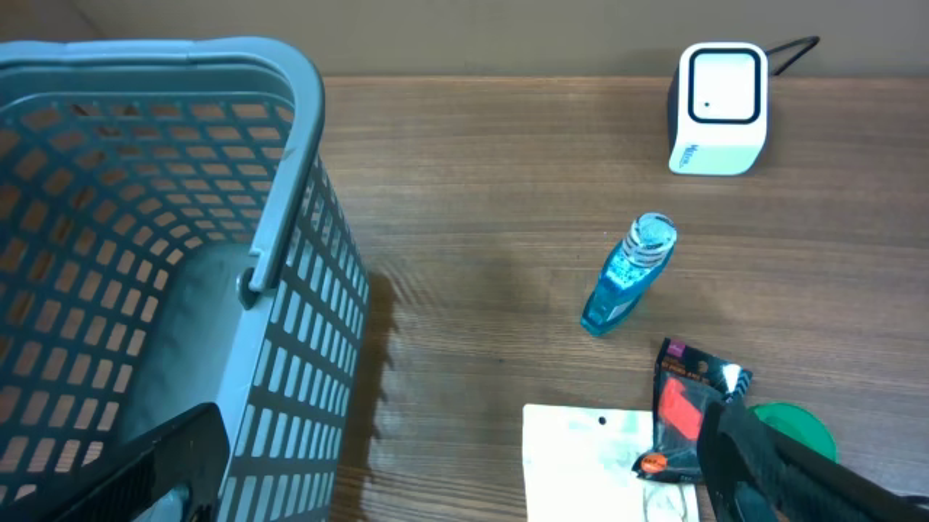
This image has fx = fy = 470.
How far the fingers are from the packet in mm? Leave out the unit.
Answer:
414
